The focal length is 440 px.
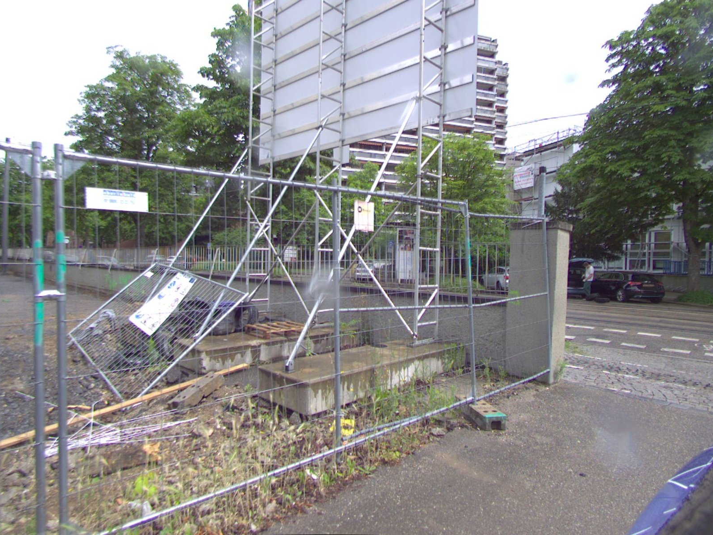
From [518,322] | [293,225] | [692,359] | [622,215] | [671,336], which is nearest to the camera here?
[518,322]

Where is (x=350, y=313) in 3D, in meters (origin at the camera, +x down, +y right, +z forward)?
(0.79, -0.13, 7.98)

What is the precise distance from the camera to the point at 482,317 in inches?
247

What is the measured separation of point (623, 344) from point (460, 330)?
223 inches

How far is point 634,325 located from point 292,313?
9.60 m

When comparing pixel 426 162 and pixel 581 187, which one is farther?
pixel 581 187

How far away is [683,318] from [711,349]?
5.59 meters

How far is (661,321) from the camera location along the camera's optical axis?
44.2 feet

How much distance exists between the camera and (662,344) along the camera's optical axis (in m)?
10.1

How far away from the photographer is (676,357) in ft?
28.5

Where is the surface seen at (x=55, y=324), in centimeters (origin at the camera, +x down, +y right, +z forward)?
(115, -629, 884)

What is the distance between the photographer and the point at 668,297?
78.7 feet

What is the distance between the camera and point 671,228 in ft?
105

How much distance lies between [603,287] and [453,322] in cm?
2006

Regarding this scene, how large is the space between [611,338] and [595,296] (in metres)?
12.0

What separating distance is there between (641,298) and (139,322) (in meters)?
24.4

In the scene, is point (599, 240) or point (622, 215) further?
point (599, 240)

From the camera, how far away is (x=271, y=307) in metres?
9.56

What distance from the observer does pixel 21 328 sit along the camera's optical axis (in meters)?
8.39

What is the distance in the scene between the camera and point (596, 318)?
13.7m

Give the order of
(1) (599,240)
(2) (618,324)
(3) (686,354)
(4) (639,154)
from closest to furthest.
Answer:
(3) (686,354) < (2) (618,324) < (4) (639,154) < (1) (599,240)

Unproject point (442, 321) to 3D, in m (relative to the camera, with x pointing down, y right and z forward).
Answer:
(0.77, 1.27, 6.72)

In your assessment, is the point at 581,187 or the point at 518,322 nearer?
the point at 518,322
